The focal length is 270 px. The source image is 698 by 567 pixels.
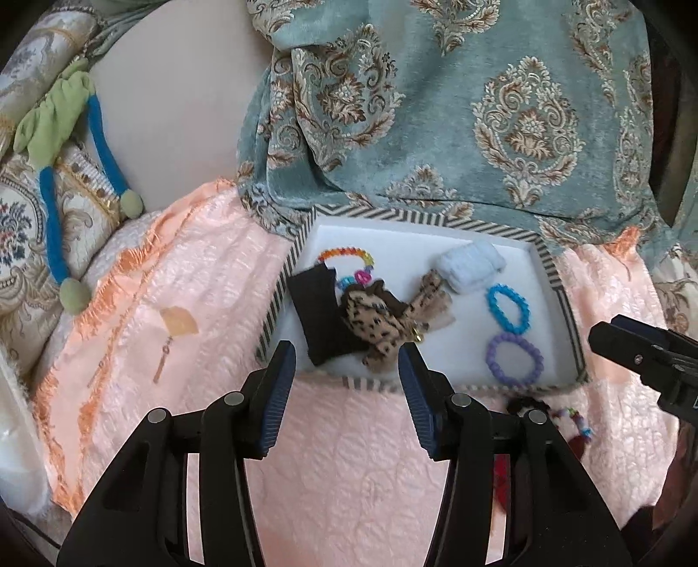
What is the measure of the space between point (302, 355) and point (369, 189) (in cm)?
26.8

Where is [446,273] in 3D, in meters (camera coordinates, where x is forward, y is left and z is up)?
(0.284, -0.112, 0.014)

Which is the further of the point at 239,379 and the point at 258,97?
the point at 258,97

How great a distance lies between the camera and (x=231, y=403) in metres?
0.072

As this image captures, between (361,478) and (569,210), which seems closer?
(361,478)

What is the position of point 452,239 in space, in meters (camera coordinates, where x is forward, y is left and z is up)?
(0.350, -0.148, 0.065)

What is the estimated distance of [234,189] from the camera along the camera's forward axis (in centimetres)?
40.4

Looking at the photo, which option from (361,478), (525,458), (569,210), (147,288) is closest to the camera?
(525,458)

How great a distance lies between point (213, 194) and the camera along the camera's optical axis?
444mm

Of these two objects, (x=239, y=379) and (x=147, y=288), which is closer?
(x=239, y=379)

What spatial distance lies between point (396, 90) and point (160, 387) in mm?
465

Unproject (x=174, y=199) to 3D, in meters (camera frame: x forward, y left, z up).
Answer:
(0.514, 0.399, 0.202)

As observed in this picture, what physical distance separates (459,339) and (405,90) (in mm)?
324

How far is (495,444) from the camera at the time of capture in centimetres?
6.1

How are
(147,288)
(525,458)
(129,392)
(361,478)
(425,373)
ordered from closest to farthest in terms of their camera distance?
1. (525,458)
2. (425,373)
3. (361,478)
4. (129,392)
5. (147,288)

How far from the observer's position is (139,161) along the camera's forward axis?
1.433ft

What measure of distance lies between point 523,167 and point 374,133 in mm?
244

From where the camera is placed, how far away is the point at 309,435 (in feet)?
0.659

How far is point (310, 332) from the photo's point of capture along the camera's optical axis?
234 millimetres

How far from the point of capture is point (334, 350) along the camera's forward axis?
0.754ft

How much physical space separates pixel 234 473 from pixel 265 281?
274mm

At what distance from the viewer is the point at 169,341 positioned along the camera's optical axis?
26.7 centimetres

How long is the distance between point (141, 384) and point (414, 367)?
299 millimetres
